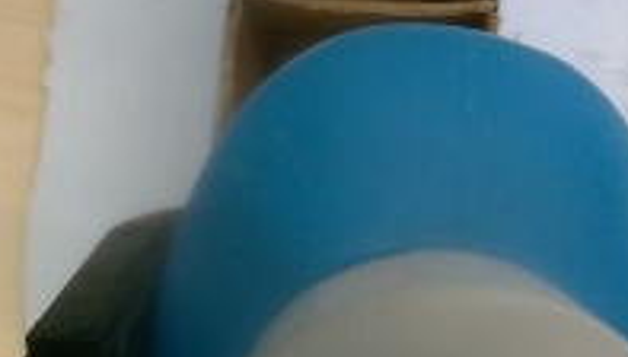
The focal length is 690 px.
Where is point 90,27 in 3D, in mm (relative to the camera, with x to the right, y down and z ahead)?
(-139, -94, 433)

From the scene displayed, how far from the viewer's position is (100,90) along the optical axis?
43.5 cm

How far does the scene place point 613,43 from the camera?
1.374ft

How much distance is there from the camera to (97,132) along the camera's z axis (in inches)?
17.25

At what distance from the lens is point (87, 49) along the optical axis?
0.43m

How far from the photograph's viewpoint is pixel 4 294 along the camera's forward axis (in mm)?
459

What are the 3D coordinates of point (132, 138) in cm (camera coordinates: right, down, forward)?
(-11.4, -2.5, 43.6)

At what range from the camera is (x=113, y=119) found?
0.44 metres

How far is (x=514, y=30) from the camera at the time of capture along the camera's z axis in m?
0.42

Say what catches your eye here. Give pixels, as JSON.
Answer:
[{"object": "bottle", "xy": [412, 199]}]

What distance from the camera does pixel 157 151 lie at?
1.429 feet

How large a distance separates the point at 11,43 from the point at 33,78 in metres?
0.03
